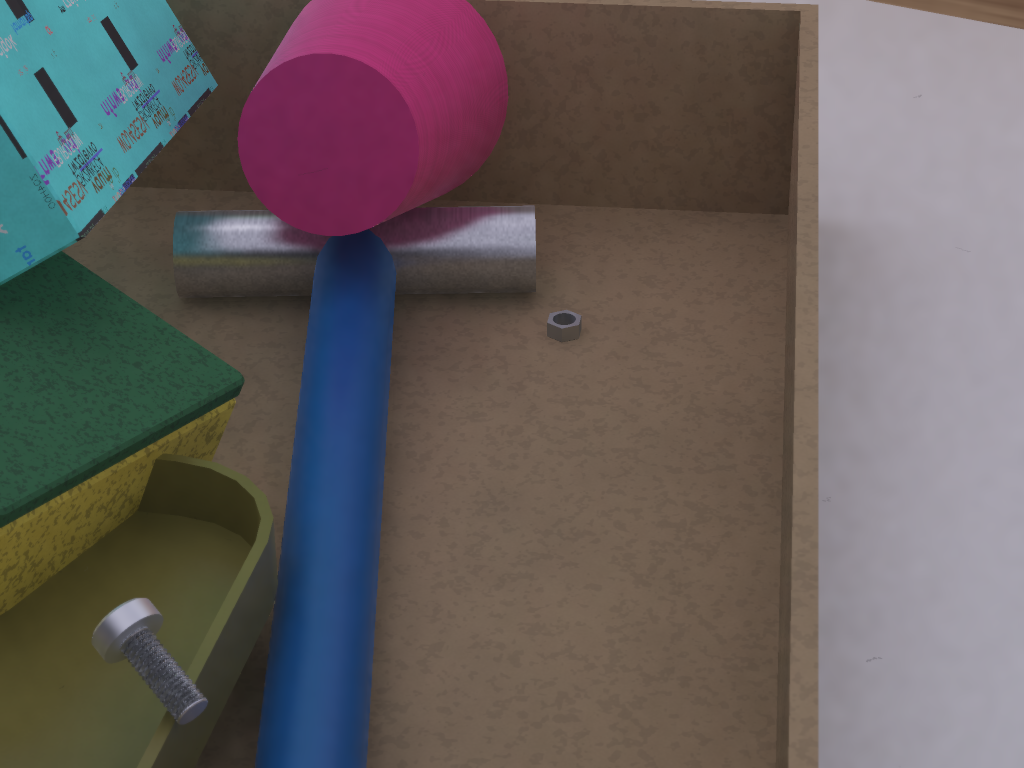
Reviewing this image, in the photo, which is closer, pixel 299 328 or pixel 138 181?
pixel 299 328

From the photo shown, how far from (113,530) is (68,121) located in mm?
106

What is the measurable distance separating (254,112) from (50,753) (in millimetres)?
219

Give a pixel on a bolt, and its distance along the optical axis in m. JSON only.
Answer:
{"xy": [148, 656], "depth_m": 0.487}

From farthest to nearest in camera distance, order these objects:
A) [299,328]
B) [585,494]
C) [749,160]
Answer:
[749,160] > [299,328] > [585,494]

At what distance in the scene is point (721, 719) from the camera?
55.0 centimetres

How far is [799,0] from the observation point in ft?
3.005

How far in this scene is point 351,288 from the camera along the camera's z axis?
0.673 meters

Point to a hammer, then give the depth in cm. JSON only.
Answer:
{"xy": [340, 432], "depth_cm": 60.9}

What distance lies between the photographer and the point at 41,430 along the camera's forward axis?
544 millimetres

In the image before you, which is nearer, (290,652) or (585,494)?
(290,652)

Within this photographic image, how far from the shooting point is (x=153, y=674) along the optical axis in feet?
1.592

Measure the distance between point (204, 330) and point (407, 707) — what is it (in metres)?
0.188

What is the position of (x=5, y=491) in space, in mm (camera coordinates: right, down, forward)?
(-114, 24, 519)

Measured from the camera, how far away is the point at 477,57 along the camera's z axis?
0.705 metres

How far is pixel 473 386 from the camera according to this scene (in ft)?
2.213

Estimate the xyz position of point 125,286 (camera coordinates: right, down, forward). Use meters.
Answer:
(-0.121, -0.031, 0.726)

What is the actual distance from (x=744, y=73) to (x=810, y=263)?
162 millimetres

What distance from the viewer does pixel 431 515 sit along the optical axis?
62.1 cm
